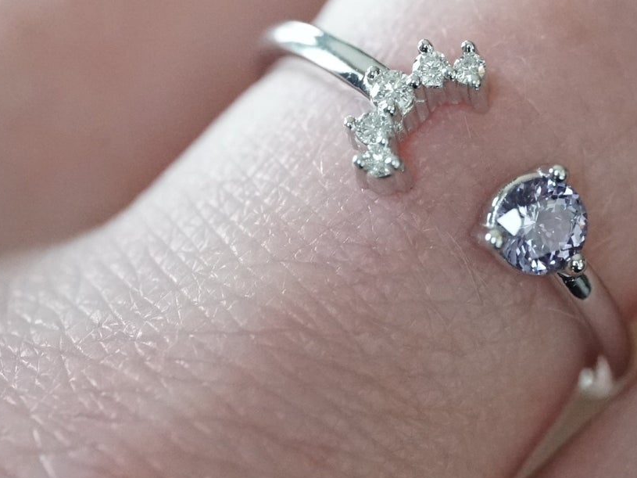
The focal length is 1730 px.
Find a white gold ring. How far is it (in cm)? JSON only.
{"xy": [513, 213], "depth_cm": 6.9}
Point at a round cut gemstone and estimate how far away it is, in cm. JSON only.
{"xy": [540, 224], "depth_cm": 6.9}
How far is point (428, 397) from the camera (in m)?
0.069
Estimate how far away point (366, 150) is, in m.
0.069
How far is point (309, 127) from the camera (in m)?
0.072
